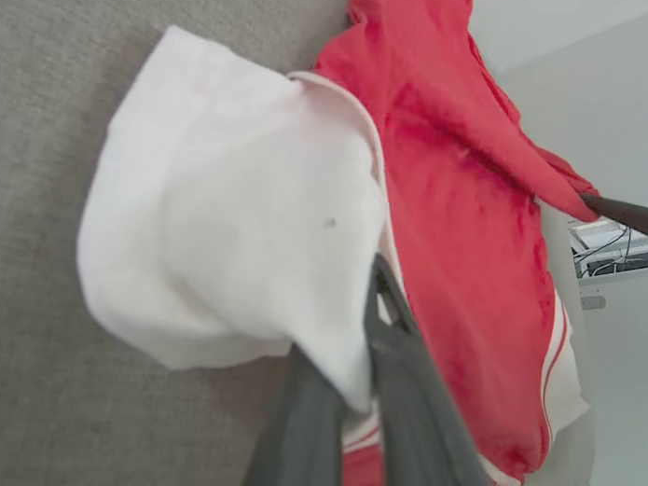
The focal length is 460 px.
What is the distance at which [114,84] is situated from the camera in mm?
130

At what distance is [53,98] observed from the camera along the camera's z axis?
4.69 inches

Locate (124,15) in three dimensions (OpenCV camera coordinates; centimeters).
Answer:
(-5.9, -6.8, 13.5)

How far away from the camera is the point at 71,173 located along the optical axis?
121mm

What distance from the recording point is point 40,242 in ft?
0.381

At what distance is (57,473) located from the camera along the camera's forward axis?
12.0 cm

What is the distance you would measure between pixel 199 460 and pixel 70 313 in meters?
0.061

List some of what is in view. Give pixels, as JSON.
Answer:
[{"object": "white cloth", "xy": [228, 219]}]

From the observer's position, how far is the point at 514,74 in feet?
2.633

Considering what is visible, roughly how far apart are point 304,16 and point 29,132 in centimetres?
12.5

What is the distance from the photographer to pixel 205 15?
0.156m

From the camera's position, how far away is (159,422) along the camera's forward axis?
0.454 feet

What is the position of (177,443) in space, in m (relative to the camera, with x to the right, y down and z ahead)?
(-0.042, 0.058, 0.142)
